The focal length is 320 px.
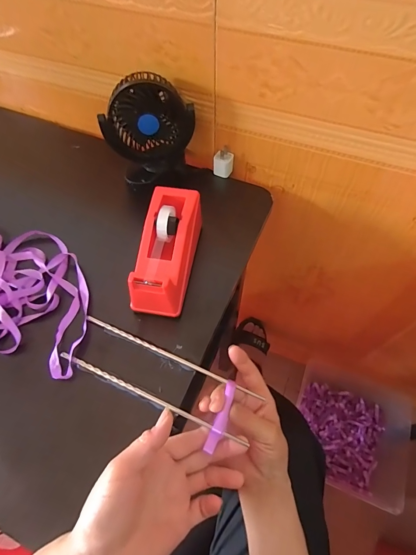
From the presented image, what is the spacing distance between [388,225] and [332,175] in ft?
0.41

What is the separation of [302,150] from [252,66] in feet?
0.42

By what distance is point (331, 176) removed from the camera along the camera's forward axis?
475 mm

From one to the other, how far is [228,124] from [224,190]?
103mm

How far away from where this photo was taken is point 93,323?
391 millimetres

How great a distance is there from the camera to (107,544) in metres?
0.24

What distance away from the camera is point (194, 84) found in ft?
1.47

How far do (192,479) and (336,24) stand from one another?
1.546ft

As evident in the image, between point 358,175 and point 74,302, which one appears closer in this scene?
point 74,302

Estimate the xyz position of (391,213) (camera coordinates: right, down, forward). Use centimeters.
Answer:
(27.5, -9.5, 48.4)

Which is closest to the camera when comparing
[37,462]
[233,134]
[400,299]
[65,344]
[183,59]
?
[37,462]

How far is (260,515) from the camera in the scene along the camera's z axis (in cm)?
34.5

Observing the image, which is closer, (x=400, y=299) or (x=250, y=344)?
(x=400, y=299)

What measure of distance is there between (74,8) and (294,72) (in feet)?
0.99

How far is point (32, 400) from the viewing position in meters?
0.35

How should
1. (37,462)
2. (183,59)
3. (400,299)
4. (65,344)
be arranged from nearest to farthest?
1. (37,462)
2. (65,344)
3. (183,59)
4. (400,299)

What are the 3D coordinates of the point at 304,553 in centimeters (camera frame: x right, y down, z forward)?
(9.9, 28.2, 33.0)

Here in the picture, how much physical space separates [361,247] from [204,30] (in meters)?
0.41

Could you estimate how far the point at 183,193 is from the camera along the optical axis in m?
0.41

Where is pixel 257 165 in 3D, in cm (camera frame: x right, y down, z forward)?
(7.8, -17.7, 51.0)

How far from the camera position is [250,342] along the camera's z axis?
3.097 feet

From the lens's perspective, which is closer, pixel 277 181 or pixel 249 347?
pixel 277 181

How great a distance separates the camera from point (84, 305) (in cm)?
39.6
